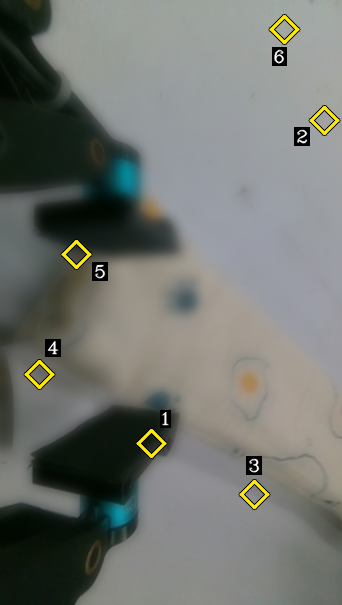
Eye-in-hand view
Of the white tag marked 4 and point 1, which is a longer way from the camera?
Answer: Looks like the white tag marked 4.
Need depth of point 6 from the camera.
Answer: Approximately 194 mm.
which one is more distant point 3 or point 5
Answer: Point 3 lies farther out.
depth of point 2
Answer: That's 220 mm.
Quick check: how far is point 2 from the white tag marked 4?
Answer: Straight line: 247 mm.
